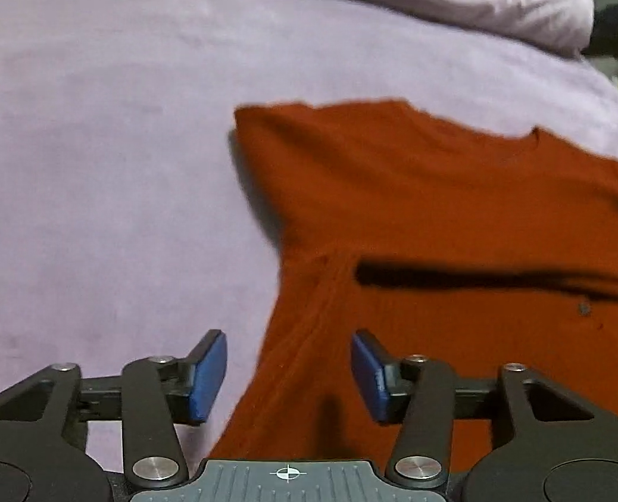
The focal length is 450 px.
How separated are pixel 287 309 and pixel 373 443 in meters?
0.078

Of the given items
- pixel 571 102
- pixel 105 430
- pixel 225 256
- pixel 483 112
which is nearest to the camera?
pixel 105 430

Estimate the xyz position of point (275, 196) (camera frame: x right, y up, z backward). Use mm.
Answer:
(-20, 33, -272)

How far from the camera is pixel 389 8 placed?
714 millimetres

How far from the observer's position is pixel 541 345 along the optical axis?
23.1 centimetres

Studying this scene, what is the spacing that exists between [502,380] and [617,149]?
58.2cm

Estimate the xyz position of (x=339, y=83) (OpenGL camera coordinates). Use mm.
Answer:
(33, 170, -433)

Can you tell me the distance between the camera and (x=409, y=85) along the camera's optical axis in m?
0.467

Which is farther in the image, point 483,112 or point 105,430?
point 483,112

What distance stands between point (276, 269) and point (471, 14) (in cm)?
72.9

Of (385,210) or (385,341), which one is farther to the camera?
(385,210)

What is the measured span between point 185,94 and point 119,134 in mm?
84

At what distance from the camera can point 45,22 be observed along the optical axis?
44.8 cm

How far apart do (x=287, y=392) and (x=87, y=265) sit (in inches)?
5.12

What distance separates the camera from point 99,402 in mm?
89

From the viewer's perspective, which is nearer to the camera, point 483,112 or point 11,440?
point 11,440

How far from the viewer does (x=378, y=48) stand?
0.536 metres

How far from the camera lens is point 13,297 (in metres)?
0.197

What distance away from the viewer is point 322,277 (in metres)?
0.230

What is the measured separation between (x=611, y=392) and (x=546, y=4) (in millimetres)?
833

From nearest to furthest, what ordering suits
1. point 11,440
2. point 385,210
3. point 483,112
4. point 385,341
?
point 11,440 → point 385,341 → point 385,210 → point 483,112

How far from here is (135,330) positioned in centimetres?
20.4

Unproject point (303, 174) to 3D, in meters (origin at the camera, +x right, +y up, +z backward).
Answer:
(-0.003, 0.050, -0.290)
